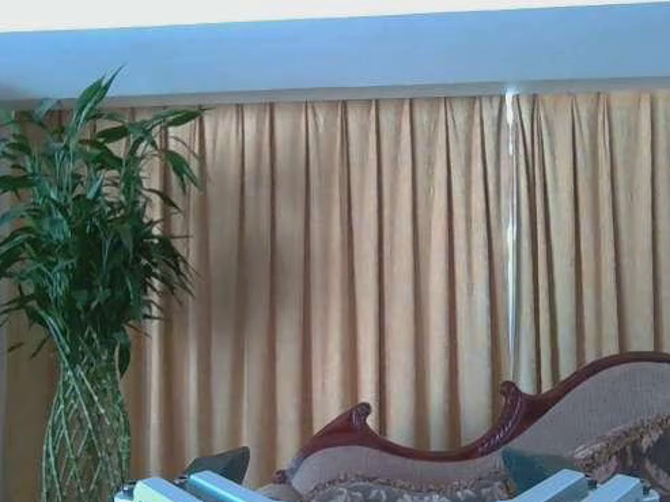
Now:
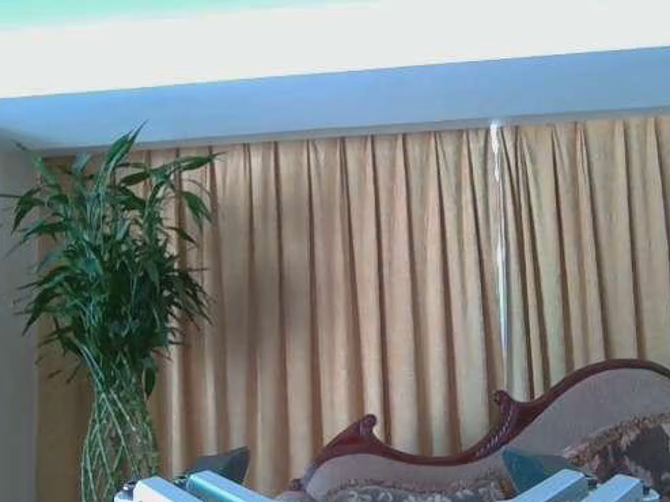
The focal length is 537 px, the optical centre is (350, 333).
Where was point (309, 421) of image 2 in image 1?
[298, 407]
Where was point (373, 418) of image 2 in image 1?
[366, 406]
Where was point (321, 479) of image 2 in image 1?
[308, 472]
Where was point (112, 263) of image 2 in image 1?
[81, 225]
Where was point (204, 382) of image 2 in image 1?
[186, 362]
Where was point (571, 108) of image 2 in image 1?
[596, 74]
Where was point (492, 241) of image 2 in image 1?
[503, 219]
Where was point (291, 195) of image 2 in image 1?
[286, 161]
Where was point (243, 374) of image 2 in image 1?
[229, 354]
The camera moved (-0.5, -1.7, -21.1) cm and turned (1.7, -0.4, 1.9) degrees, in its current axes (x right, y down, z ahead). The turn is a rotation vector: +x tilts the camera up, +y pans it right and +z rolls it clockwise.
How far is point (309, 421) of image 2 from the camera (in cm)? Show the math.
In image 1: (298, 407)
Lens distortion: small
Corrected for the turn = (298, 407) rotated by (-1.7, 0.4, -1.9) degrees = (304, 425)
Parallax in x = 304 - 309 = -5 px, too small to triangulate
Estimated depth ≈ 282.1 cm
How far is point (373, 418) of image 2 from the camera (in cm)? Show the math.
In image 1: (366, 406)
Lens distortion: small
Corrected for the turn = (366, 406) rotated by (-1.7, 0.4, -1.9) degrees = (373, 422)
Parallax in y = 422 - 418 = 4 px, too small to triangulate
Estimated depth ≈ 226.6 cm
